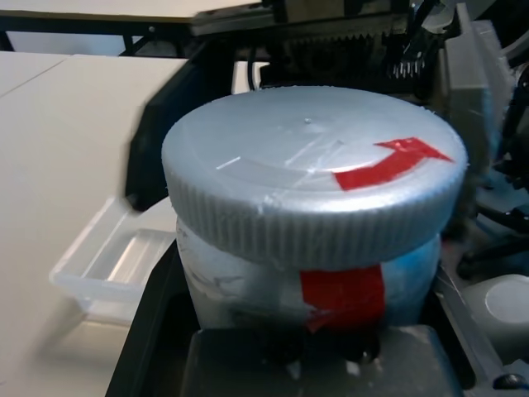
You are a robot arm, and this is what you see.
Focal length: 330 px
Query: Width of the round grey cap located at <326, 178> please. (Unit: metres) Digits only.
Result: 0.055
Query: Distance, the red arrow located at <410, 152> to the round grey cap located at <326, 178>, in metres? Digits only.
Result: 0.019
